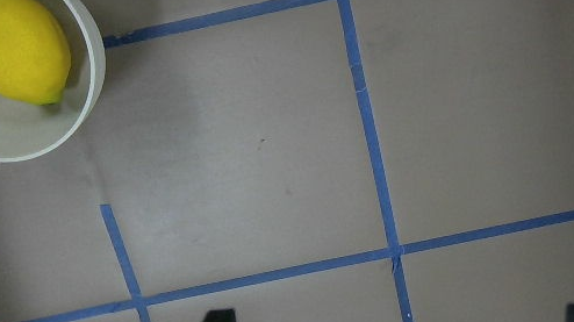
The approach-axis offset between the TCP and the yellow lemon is 246 millimeters.
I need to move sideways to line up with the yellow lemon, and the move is 256 millimeters to the left.
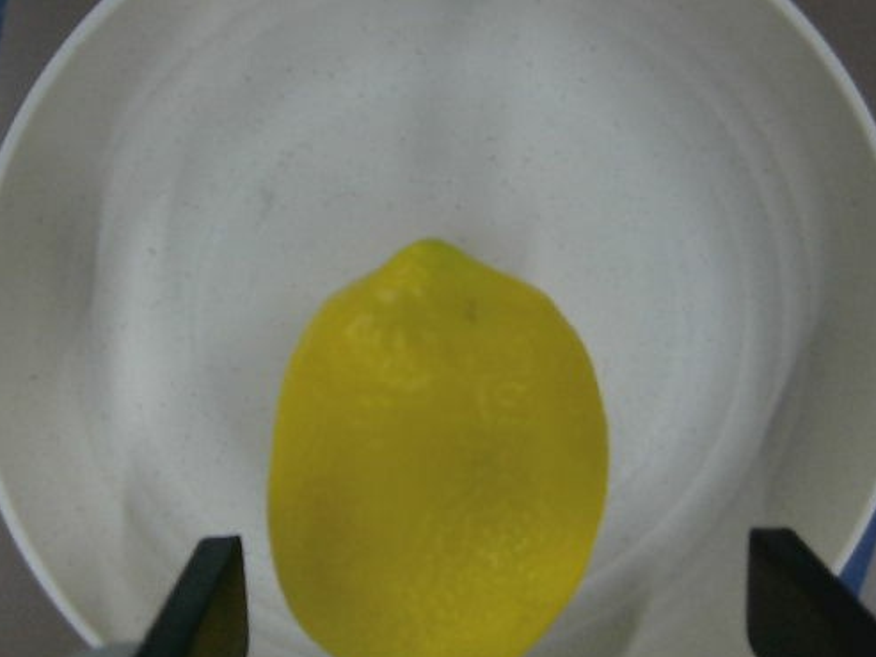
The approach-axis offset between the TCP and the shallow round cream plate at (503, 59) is 35 millimeters.
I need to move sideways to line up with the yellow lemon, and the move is 10 millimeters to the left.
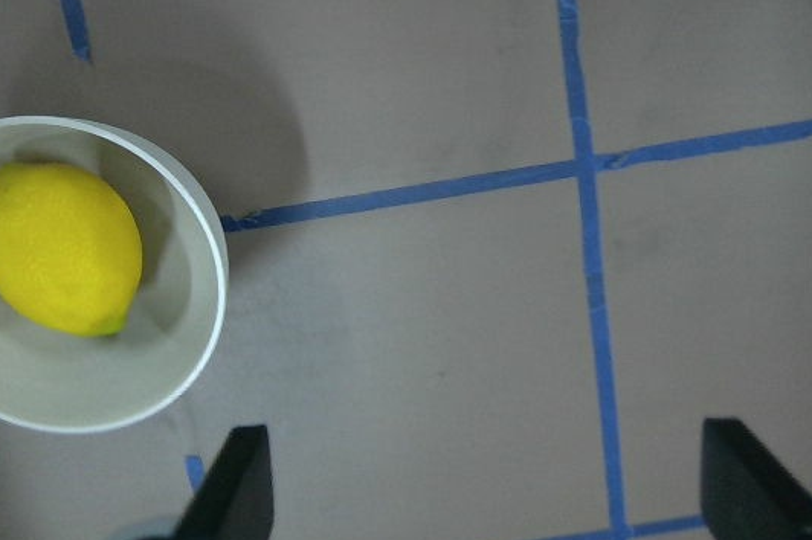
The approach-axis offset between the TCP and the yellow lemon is 166 millimeters.
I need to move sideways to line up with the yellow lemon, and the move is 182 millimeters to the left.
